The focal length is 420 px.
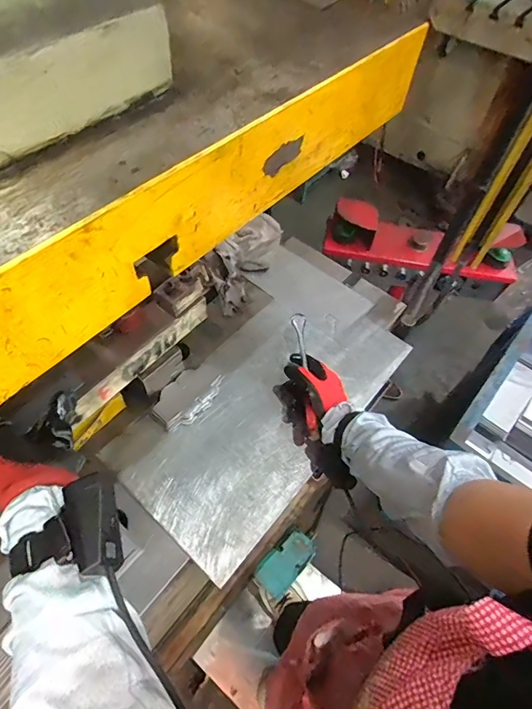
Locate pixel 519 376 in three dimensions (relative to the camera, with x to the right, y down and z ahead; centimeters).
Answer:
(89.0, 7.5, 149.2)

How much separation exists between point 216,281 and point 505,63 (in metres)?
2.334

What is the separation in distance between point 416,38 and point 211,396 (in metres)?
0.525

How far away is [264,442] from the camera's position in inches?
25.99

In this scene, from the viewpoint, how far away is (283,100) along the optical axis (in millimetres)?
319

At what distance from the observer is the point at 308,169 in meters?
0.403

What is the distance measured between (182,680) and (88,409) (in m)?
0.981

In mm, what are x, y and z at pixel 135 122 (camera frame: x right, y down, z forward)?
(-93, -164, 291)

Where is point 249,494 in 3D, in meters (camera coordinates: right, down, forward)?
(-0.023, 0.203, 0.617)

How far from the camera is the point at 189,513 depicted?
59.5 cm

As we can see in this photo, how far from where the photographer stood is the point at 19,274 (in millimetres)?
221

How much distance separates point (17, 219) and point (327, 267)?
703 mm

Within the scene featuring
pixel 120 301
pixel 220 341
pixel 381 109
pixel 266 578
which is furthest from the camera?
pixel 266 578

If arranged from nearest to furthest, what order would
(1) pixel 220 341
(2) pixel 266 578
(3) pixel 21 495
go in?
(3) pixel 21 495
(1) pixel 220 341
(2) pixel 266 578

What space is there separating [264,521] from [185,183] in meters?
0.477

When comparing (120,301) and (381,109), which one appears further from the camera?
(381,109)

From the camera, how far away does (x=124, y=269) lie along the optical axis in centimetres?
28.2

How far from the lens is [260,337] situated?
771mm

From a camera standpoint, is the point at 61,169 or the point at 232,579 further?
the point at 232,579

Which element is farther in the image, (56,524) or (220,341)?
(220,341)

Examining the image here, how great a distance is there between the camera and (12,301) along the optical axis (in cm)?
22.8

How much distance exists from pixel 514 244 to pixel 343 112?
3.475ft

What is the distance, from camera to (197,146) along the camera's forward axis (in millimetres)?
278
